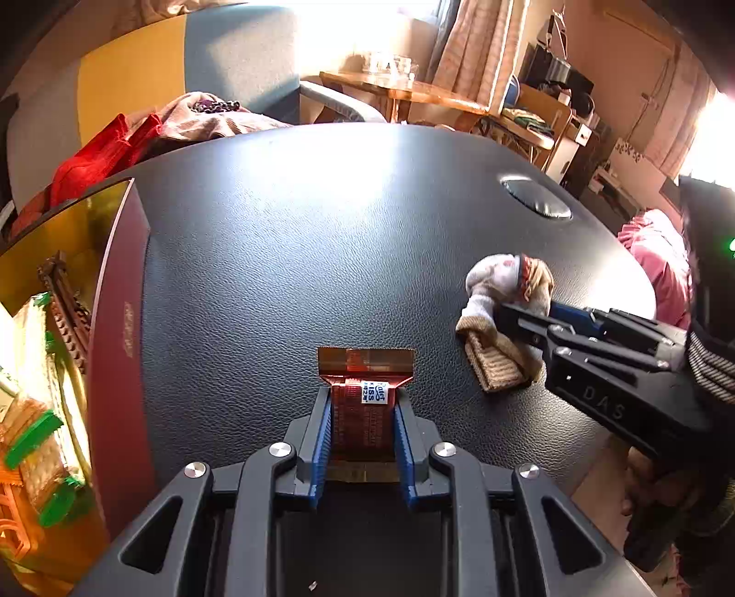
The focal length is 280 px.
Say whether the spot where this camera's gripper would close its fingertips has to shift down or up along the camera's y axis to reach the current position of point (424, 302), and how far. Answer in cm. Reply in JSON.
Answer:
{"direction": "up", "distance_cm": 4.7}

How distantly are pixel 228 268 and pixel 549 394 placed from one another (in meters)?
0.24

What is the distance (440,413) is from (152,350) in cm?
17.1

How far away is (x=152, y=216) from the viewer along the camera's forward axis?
0.21 meters

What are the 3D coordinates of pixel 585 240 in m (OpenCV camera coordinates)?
(0.344, -0.123, 0.320)

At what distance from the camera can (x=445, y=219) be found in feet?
0.84

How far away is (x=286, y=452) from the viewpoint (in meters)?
0.07

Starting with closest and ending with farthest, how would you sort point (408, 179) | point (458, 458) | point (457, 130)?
point (458, 458)
point (408, 179)
point (457, 130)

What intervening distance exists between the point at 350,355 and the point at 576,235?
41.3cm

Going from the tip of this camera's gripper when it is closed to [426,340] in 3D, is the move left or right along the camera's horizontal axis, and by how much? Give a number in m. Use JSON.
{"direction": "right", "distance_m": 0.040}

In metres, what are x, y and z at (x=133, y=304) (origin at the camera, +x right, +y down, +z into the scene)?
(-0.141, -0.010, 0.132)

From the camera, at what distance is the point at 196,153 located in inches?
11.48

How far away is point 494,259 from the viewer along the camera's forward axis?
0.17 m

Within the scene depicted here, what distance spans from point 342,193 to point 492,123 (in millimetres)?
1591

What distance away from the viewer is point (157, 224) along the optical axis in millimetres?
200

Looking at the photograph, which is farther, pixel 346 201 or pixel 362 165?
pixel 362 165

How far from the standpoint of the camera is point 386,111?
0.72 metres

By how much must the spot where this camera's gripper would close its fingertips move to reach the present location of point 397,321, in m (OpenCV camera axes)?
(0.022, -0.034, 0.044)

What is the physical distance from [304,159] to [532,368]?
1.041ft

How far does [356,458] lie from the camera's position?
0.11 m

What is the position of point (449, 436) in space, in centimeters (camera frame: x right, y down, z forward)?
(4.6, 6.2, 13.5)

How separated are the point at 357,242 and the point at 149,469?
0.669ft

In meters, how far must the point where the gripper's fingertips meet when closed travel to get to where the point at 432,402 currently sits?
0.04

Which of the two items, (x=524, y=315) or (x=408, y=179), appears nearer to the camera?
(x=524, y=315)

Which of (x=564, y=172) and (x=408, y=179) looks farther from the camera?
(x=564, y=172)

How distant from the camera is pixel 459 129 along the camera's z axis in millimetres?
956

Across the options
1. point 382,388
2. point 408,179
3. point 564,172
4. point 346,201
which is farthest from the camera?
point 564,172
